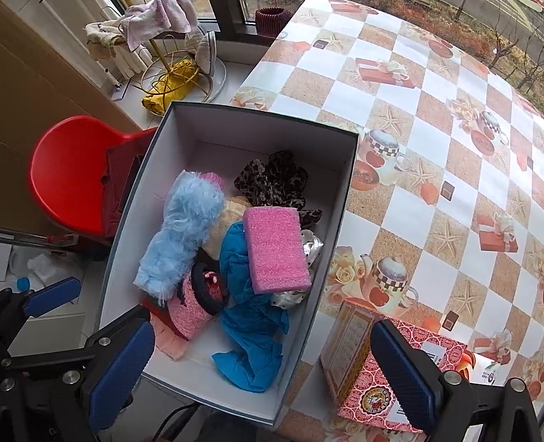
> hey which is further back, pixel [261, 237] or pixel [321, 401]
pixel [321, 401]
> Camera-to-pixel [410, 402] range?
6.7 centimetres
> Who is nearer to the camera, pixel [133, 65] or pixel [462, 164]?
pixel [462, 164]
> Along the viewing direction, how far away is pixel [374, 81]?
35.2 centimetres
